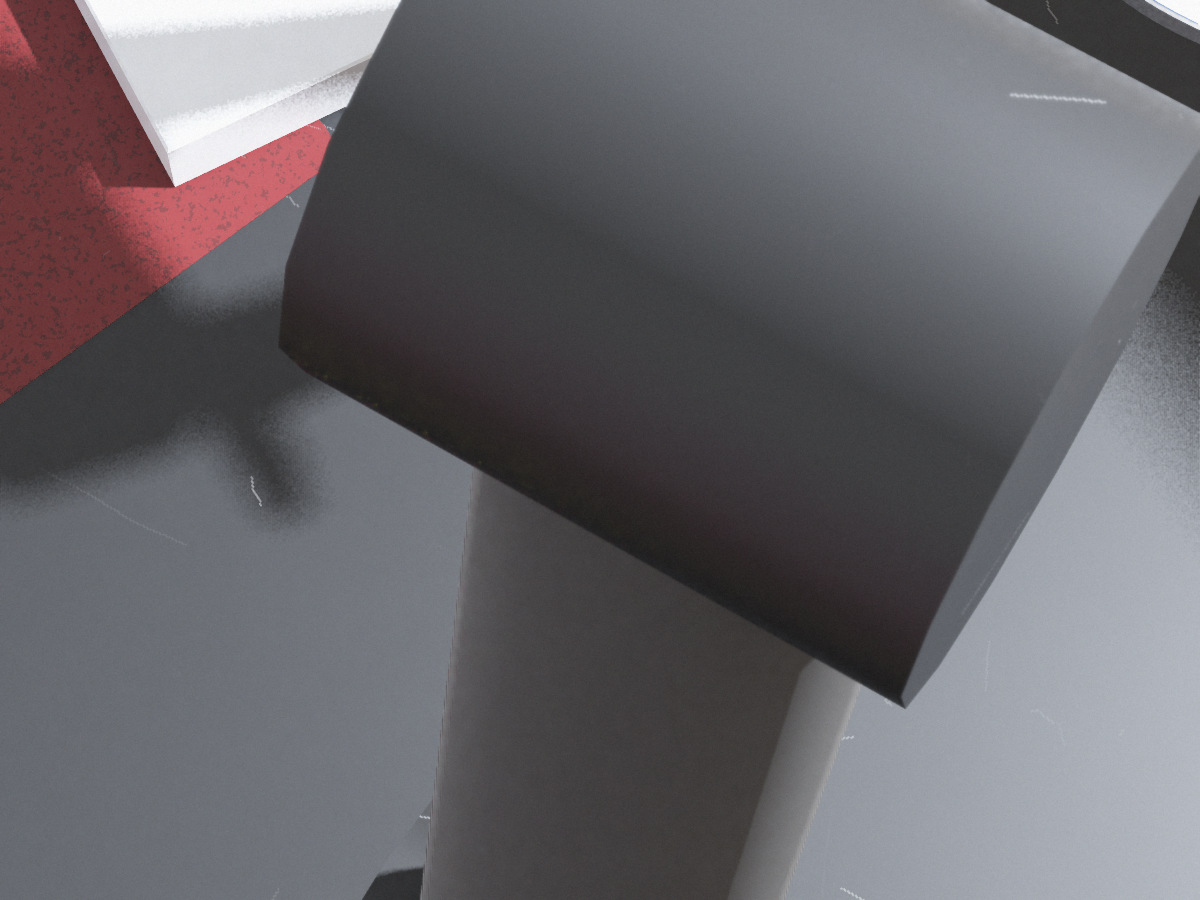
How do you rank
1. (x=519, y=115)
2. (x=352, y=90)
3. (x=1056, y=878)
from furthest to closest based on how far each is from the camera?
(x=352, y=90) → (x=1056, y=878) → (x=519, y=115)

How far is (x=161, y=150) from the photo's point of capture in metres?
1.03

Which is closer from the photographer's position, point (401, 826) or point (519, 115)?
point (519, 115)

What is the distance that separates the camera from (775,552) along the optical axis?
473 millimetres

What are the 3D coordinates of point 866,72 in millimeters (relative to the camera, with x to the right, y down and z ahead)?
(33, -46, 468)

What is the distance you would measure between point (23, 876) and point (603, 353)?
1.767ft

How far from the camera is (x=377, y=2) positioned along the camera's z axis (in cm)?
103.4

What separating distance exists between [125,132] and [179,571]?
128 mm

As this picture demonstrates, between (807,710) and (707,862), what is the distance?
53mm

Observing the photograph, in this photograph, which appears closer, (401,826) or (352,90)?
(401,826)

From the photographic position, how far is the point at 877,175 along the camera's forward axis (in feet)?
1.51

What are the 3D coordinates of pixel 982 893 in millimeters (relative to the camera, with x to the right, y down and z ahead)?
(98, 113, 974)

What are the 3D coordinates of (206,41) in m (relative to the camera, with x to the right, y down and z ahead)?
(-0.106, -0.110, 1.029)

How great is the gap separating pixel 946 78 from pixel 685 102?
1.30 inches

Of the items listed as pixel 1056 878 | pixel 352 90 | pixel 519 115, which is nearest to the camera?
pixel 519 115

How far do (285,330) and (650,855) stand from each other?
0.15 metres

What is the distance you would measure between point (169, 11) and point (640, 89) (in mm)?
584

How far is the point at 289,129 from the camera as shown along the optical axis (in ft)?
3.42

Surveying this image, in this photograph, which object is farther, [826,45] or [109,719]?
[109,719]

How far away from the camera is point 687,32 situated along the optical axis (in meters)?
0.47

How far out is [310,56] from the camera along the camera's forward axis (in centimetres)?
102.8

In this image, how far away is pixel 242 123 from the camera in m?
1.02

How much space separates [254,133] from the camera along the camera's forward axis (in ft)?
3.39
